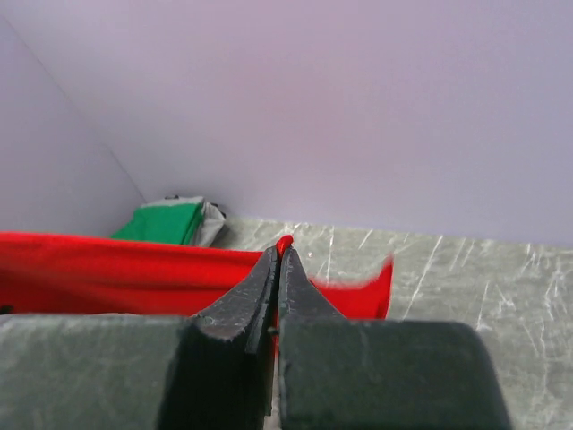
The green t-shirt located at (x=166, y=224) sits 0.829 metres from the camera.
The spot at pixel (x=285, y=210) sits 0.875 metres from the camera.
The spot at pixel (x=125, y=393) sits 0.030 metres from the camera.
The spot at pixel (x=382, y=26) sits 0.491 metres from the camera.
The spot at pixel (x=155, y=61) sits 0.664 metres from the camera.
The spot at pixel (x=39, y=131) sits 0.772 metres from the camera.
